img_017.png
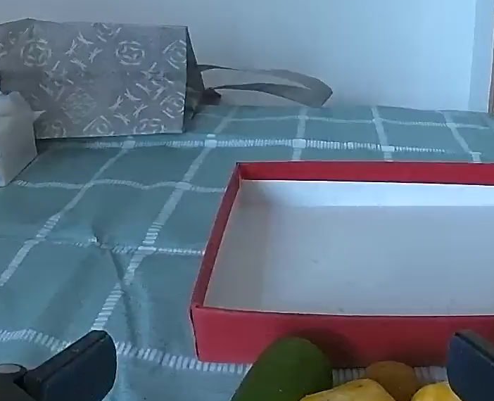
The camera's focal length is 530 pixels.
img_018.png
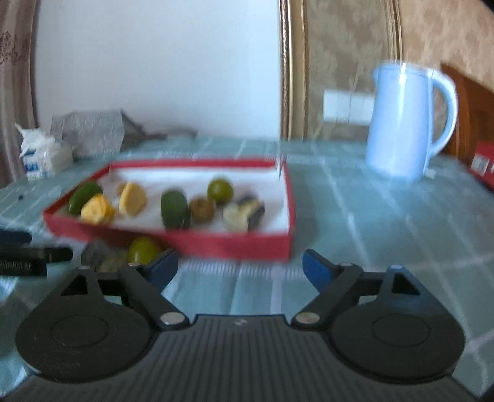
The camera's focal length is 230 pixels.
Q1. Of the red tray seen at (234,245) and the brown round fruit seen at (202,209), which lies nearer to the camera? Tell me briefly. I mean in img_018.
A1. The red tray.

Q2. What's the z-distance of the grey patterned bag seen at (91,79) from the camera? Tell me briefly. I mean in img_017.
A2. Close to 55.1 centimeters.

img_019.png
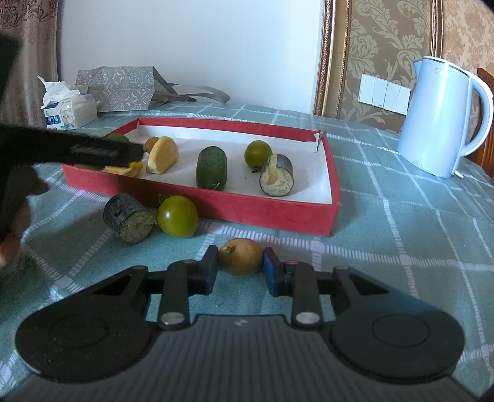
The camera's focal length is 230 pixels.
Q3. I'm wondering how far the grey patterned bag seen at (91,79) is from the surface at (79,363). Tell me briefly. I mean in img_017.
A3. roughly 48.7 centimeters

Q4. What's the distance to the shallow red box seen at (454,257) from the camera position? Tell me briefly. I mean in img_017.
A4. That's 32.5 centimeters.

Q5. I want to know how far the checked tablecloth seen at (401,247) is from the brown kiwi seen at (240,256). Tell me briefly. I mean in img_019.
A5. Around 16.8 centimeters, point to point.

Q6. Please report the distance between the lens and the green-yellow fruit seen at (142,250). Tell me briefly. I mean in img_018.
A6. Somewhere near 18.2 centimeters.

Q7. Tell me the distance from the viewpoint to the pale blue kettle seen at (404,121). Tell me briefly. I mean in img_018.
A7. It's 35.1 centimeters away.

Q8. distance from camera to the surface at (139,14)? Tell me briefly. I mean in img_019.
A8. Estimated at 63.9 centimeters.

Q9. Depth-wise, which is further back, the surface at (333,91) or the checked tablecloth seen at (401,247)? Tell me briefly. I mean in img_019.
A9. The surface at (333,91) is more distant.

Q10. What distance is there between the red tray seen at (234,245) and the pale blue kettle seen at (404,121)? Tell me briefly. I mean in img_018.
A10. Looks like 41.2 centimeters.

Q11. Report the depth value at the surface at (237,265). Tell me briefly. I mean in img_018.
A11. 20.8 centimeters, roughly.

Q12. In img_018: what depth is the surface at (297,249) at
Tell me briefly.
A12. I'd say 22.5 centimeters.

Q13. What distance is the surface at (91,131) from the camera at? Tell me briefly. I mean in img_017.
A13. The camera is 55.5 centimeters from the surface at (91,131).

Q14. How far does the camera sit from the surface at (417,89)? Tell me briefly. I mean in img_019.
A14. Roughly 33.1 centimeters from the viewpoint.

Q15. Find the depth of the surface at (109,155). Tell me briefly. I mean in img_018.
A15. It's about 54.2 centimeters away.

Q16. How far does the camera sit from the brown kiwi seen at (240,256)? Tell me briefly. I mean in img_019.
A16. About 13.3 centimeters from the camera.

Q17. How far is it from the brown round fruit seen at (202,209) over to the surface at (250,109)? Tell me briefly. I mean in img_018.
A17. Somewhere around 60.1 centimeters.

